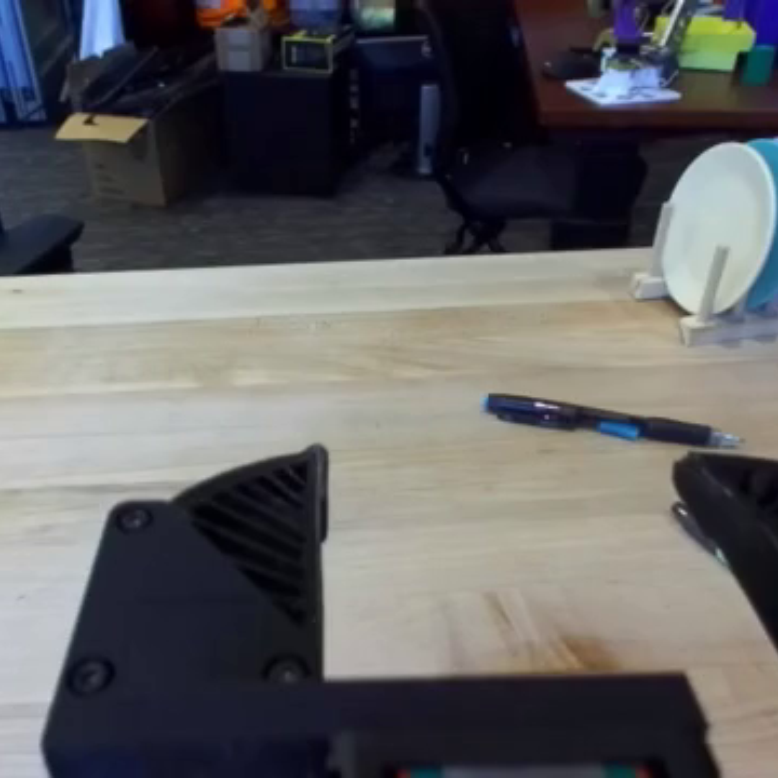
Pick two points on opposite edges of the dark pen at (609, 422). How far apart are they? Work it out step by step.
Physical span ≈ 13.8 cm
Edges: (485, 404), (741, 442)
Apparent span = sqrt((741 - 485)^2 + (442 - 404)^2) = 259 px
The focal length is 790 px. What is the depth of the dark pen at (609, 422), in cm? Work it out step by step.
Depth = focal length * physical span / apparent span = 790 * 13.8 / 259 = 42.1 cm
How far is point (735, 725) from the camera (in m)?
0.306
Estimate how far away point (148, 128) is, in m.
2.524
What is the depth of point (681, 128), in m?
1.260
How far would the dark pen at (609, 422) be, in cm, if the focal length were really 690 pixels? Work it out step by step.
Depth = focal length * physical span / apparent span = 690 * 13.8 / 259 = 36.8 cm
